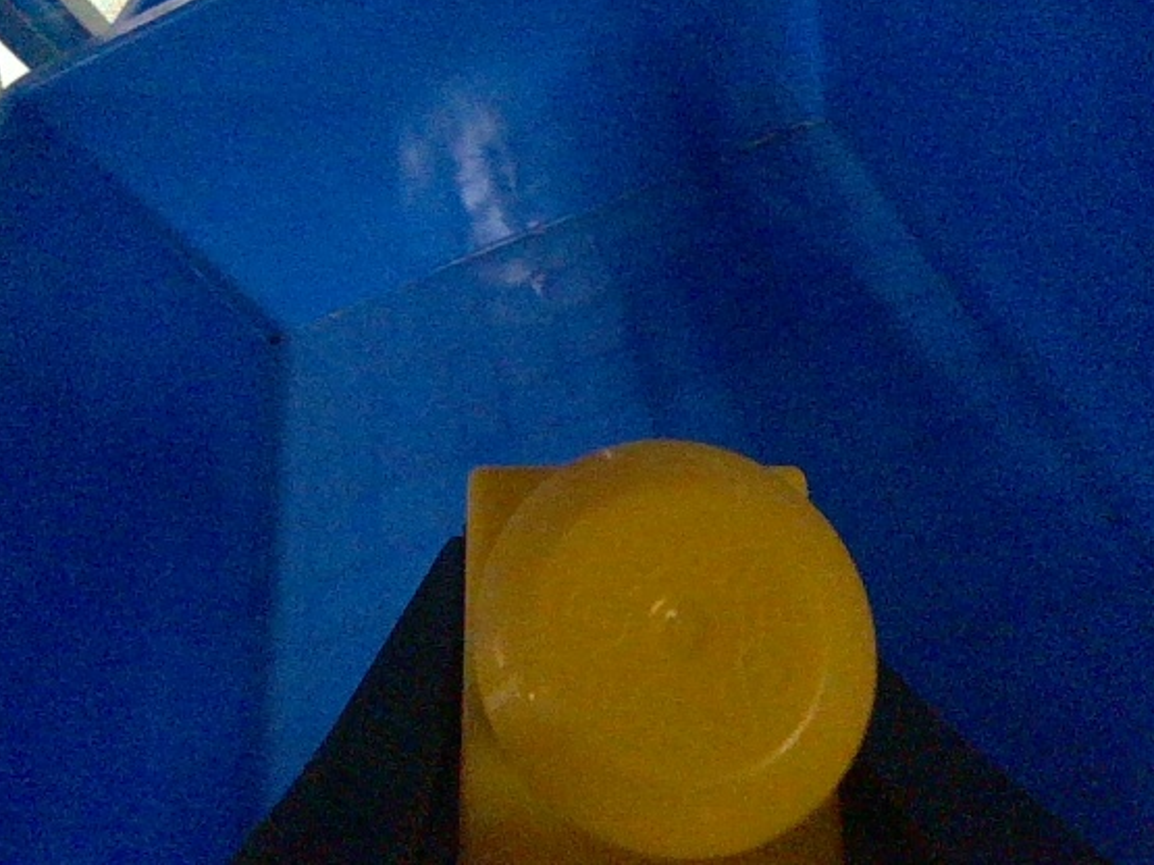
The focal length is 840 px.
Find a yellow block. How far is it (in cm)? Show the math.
Position in the image: (670, 647)
Edges: (466, 652), (874, 652)
Size in pixels = 874 − 466 = 408 px
True size ≈ 3.1 cm
Depth = focal length × true size ÷ size in pixels = 840 × 3.1 ÷ 408 = 6.4 cm
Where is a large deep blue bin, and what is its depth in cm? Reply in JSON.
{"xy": [556, 163], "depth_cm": 39.0}
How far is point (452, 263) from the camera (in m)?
0.42
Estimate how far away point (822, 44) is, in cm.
35.7
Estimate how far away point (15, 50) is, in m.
0.68
